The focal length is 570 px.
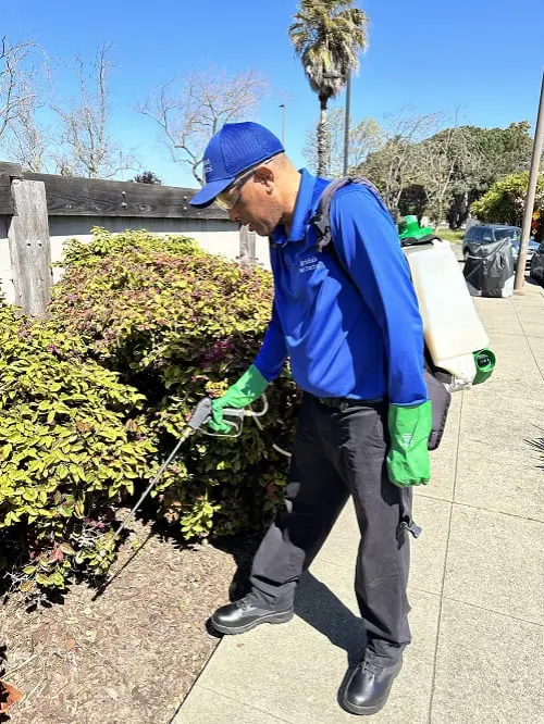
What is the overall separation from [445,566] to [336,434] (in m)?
1.31

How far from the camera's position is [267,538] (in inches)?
97.3

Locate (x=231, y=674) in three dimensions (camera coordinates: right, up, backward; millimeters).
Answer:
(-157, -1207, -2207)

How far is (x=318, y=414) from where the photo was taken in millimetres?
2125

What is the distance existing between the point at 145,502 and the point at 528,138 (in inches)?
2251

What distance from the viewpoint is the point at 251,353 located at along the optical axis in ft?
9.27

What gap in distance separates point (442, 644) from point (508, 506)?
4.44ft

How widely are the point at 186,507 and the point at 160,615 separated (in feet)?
1.67

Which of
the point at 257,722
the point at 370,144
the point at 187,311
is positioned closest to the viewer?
the point at 257,722

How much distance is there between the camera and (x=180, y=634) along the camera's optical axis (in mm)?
2424

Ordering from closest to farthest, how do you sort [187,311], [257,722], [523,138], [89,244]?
[257,722] < [187,311] < [89,244] < [523,138]

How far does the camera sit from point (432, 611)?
2.55m

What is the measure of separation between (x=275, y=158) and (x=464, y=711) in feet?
6.74

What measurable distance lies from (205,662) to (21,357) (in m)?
1.53

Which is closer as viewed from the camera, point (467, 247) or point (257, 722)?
point (257, 722)

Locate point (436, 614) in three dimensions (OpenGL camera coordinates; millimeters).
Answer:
(731, -1121, -2535)

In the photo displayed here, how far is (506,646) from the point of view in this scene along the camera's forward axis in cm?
235

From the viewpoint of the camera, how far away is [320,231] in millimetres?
1786

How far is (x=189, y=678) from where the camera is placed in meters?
2.21

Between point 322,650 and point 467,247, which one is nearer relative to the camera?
point 322,650

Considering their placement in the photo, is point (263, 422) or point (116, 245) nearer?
point (263, 422)

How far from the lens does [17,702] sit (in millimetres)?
2080

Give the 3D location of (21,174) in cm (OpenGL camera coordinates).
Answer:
(-153, 114, -348)
